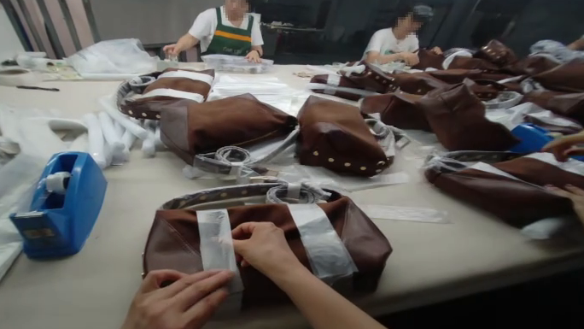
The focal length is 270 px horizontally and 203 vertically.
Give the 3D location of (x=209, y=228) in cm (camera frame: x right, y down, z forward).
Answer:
(-11.5, 11.8, 36.6)

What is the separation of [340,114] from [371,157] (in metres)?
0.173

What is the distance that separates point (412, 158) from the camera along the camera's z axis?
82.7 centimetres

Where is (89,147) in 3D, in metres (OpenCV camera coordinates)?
(-0.439, -0.052, 0.538)

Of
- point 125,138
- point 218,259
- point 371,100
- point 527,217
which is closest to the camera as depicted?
point 218,259

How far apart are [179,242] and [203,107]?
1.425 ft

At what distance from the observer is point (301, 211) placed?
1.399ft

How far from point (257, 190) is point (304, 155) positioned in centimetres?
19.0

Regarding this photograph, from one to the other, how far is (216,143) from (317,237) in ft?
1.128

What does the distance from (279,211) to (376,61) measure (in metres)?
2.128

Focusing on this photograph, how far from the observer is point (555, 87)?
4.311 ft

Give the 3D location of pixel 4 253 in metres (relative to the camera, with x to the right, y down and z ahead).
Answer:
(-0.385, 0.158, 0.304)

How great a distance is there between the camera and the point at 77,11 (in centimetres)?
151.9

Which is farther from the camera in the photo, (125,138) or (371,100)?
(371,100)

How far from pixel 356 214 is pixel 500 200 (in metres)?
0.307

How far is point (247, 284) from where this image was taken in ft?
1.057

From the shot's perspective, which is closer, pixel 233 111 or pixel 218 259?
pixel 218 259

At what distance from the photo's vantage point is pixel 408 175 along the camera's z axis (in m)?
0.739

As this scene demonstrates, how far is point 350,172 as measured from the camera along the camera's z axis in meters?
0.662

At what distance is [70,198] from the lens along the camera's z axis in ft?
1.193

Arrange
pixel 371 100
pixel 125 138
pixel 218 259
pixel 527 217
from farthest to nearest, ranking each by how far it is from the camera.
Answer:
pixel 371 100, pixel 125 138, pixel 527 217, pixel 218 259

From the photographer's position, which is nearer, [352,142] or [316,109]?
[352,142]

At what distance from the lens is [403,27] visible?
7.413ft
